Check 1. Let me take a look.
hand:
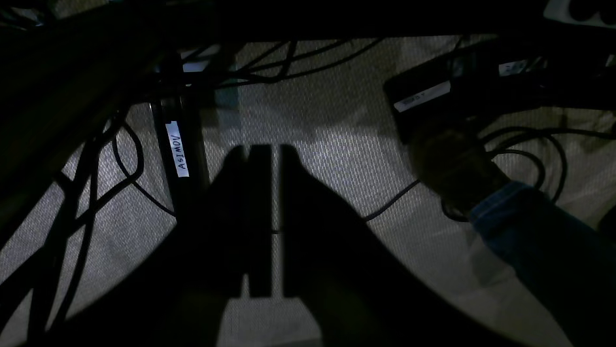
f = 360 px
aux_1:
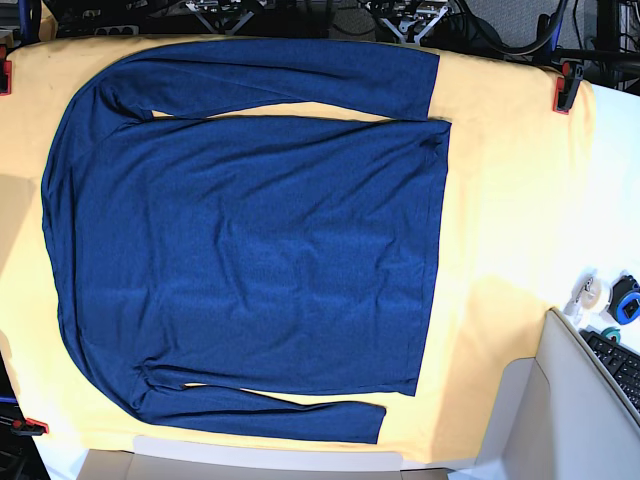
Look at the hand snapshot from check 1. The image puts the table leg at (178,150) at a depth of 54.9 centimeters.
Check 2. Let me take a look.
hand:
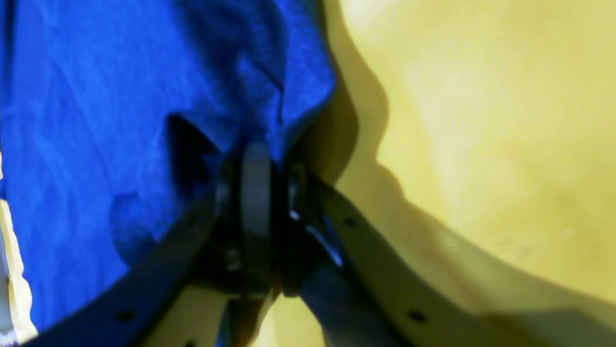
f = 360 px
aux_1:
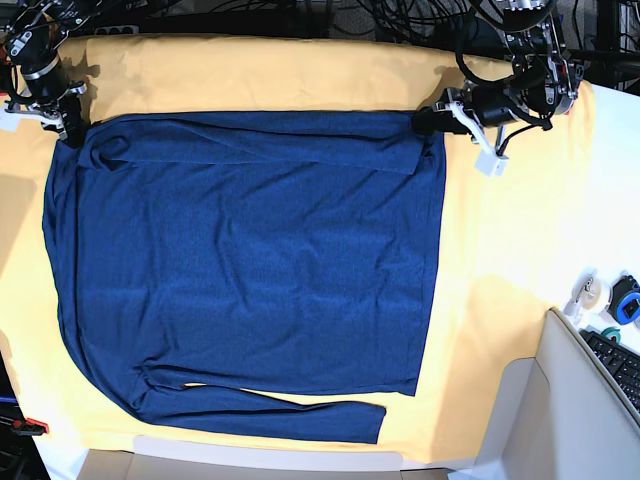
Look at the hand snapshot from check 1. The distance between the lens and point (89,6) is 47.7 centimeters.
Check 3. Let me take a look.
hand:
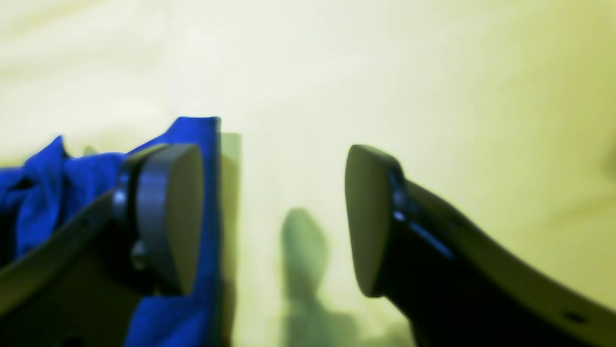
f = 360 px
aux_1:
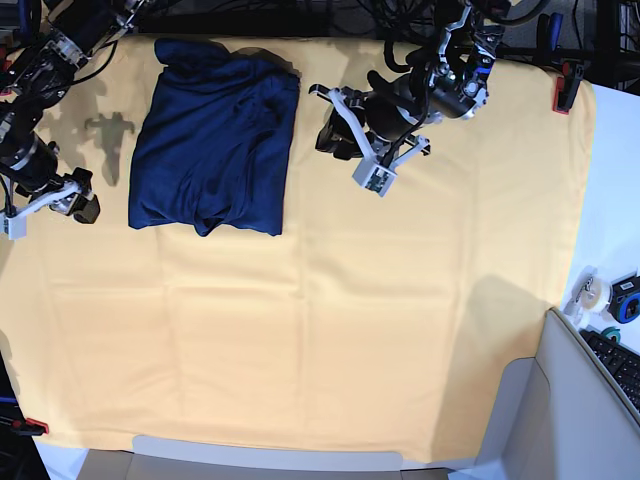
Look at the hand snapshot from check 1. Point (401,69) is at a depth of 56.4 centimeters.
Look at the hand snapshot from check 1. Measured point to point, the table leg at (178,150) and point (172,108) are 6.6 centimeters apart.
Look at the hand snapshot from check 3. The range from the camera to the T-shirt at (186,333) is 19.2 centimeters.
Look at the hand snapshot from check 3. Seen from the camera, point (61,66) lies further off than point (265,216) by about 5.7 centimeters.
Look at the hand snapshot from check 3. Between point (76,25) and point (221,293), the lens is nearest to point (221,293).
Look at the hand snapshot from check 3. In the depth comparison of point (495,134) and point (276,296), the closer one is point (495,134).
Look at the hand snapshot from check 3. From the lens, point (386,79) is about 19.1 centimeters away.
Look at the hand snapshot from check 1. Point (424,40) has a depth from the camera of 54.5 centimeters.
